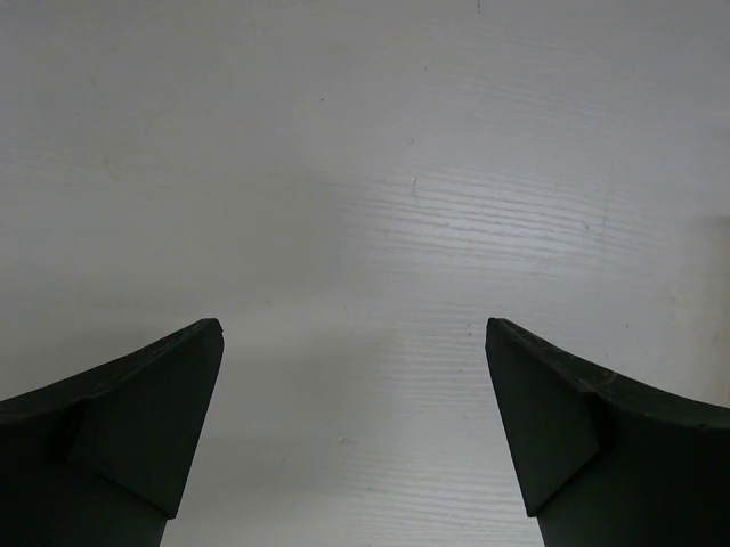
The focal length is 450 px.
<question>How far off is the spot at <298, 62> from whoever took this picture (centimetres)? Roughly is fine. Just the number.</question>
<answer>21</answer>
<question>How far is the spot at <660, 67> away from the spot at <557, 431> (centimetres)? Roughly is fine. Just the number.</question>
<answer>24</answer>
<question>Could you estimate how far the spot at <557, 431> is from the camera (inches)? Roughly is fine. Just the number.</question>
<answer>4</answer>
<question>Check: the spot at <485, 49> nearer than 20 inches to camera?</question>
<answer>yes</answer>
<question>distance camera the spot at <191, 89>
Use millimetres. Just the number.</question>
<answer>207</answer>
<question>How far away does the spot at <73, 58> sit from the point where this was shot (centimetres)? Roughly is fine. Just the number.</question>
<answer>20</answer>
